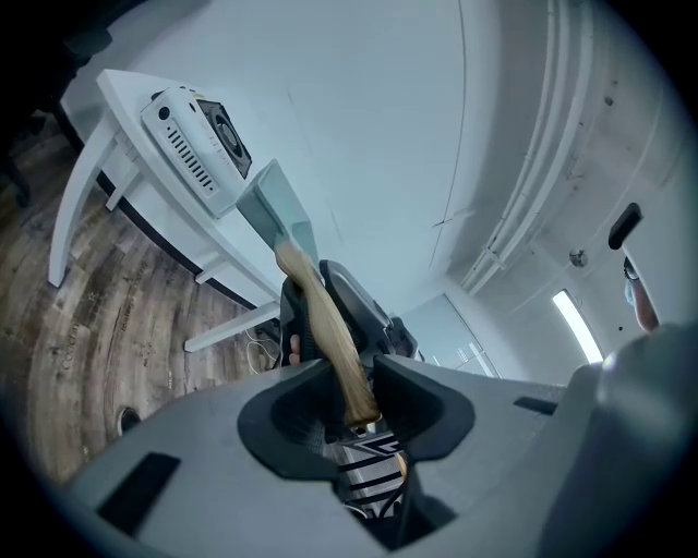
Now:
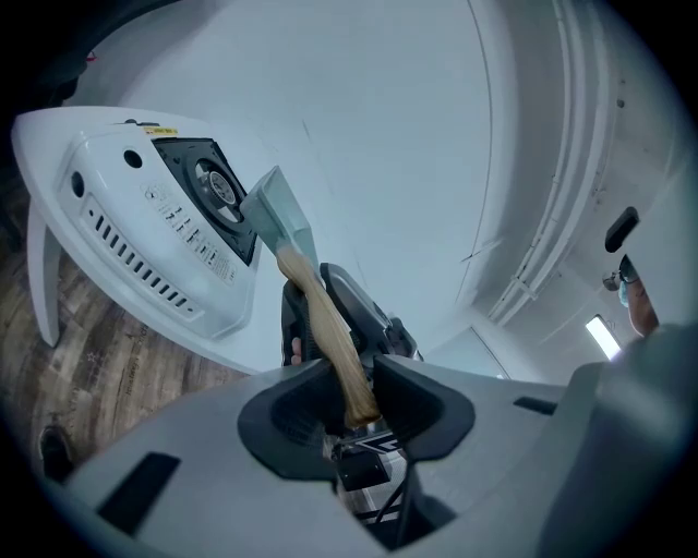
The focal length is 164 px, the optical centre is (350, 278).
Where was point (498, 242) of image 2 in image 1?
[471, 213]
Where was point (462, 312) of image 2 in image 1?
[436, 279]
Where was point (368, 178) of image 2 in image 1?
[341, 139]
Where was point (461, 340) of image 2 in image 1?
[434, 306]
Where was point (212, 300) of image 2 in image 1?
[225, 183]
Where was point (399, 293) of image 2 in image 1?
[372, 251]
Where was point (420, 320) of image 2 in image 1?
[394, 282]
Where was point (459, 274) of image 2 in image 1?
[431, 239]
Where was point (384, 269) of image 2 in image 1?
[357, 225]
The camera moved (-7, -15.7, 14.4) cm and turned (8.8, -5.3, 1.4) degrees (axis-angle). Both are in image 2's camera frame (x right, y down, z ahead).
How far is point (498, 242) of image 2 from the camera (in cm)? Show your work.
Match in image 1: (471, 213)
Lens distortion: too large to triangulate
Depth ≈ 141.1 cm
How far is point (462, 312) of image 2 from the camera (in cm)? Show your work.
Match in image 1: (436, 279)
Lens distortion: too large to triangulate
Depth ≈ 236.2 cm
